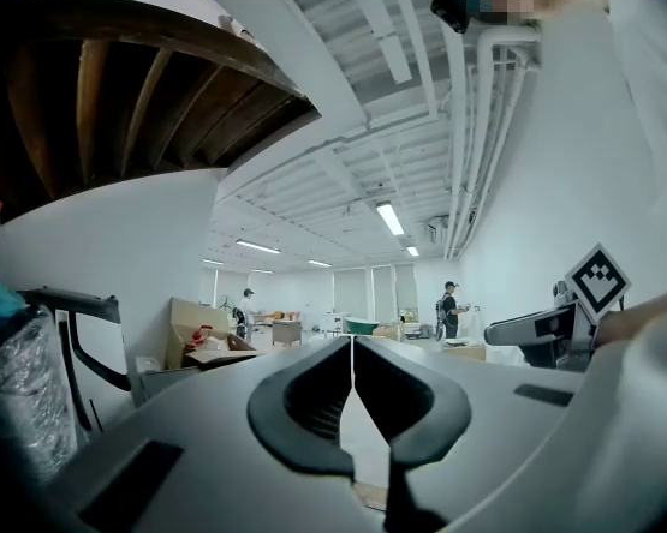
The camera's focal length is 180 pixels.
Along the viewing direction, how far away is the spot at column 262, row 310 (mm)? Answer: 5410
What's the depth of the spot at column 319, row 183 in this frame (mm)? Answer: 2182
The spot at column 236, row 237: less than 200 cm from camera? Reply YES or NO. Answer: NO
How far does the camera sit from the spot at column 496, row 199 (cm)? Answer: 157
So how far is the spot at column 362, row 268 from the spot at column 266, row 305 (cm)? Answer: 322
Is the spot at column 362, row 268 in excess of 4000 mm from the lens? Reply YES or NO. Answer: YES
